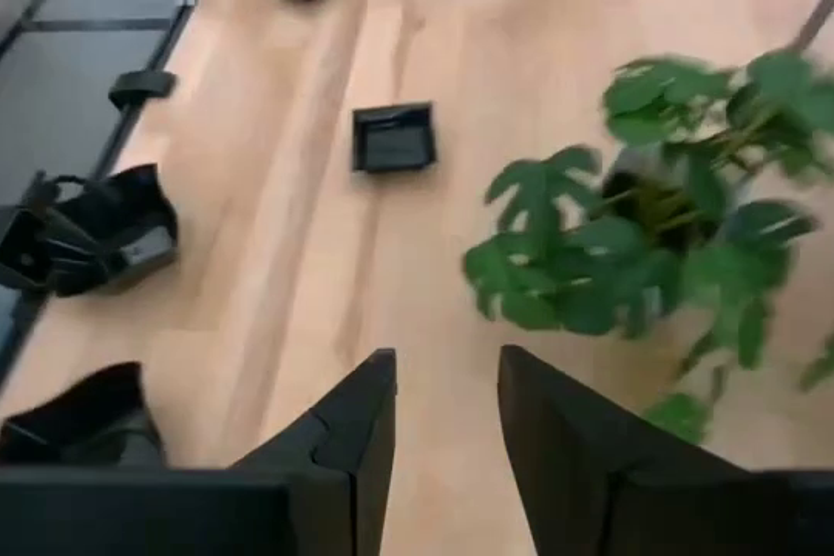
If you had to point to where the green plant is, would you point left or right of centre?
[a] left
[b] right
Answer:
[b] right
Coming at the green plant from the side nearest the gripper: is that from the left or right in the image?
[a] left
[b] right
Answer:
[a] left
